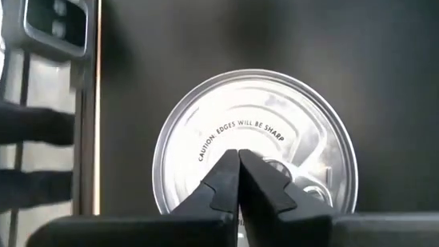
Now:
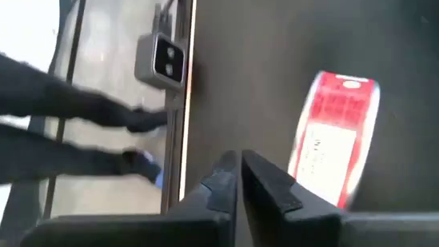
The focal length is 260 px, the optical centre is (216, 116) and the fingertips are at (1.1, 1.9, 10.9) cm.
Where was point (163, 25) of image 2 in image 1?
out of view
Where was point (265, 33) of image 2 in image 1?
out of view
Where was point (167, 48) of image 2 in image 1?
out of view
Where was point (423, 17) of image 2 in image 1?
out of view
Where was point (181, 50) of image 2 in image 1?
[80, 7]
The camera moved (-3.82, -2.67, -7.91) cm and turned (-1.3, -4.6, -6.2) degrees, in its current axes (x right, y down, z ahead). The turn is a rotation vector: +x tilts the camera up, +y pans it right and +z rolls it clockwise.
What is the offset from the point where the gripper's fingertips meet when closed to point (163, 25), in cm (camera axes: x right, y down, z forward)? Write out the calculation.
Match in image 1: out of view, so can't triangulate
Depth ~ 27.6 cm
Right of the camera = (x - centre x) * depth / focal length = (163 - 216) * 27.6 / 260 = -5.6 cm
Down from the camera = (y - centre y) * depth / focal length = (25 - 116) * 27.6 / 260 = -9.7 cm
From the fingertips = (right, down, depth) - fingertips = (-5.6, -9.7, 27.6) - (1.1, 1.9, 10.9) = (-6.7, -11.6, 16.7) cm
Between the fingers? no
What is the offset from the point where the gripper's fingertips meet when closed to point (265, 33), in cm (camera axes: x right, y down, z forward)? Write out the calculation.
Match in image 1: out of view, so can't triangulate
Depth ~ 25.1 cm
Right of the camera = (x - centre x) * depth / focal length = (265 - 216) * 25.1 / 260 = 4.7 cm
Down from the camera = (y - centre y) * depth / focal length = (33 - 116) * 25.1 / 260 = -8.0 cm
From the fingertips = (right, down, depth) - fingertips = (4.7, -8.0, 25.1) - (1.1, 1.9, 10.9) = (3.6, -9.9, 14.2) cm
Between the fingers? no
